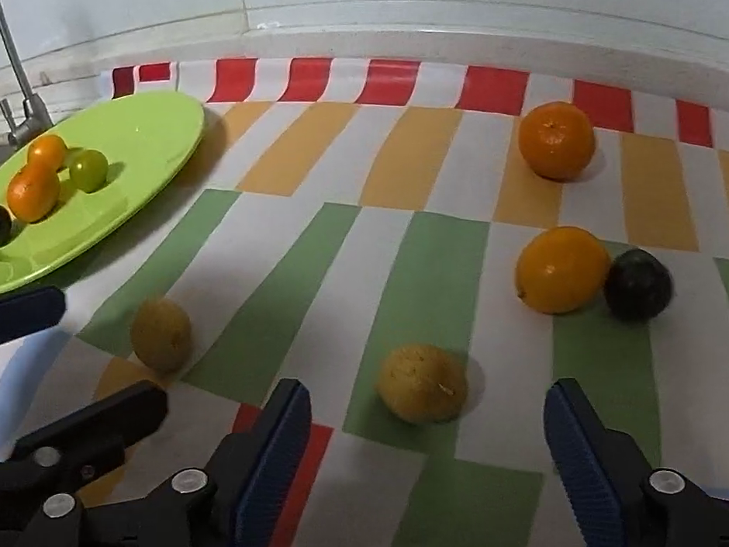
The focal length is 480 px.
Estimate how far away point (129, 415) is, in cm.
11.4
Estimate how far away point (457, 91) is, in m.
0.312
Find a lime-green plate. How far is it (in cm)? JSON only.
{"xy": [146, 136], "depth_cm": 29.2}
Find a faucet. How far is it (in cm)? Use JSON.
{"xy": [34, 122], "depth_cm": 32.9}
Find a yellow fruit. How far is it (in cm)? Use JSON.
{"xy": [422, 382], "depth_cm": 13.9}
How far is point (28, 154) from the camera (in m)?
0.262
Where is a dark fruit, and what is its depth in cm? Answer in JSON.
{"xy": [637, 287], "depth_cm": 16.7}
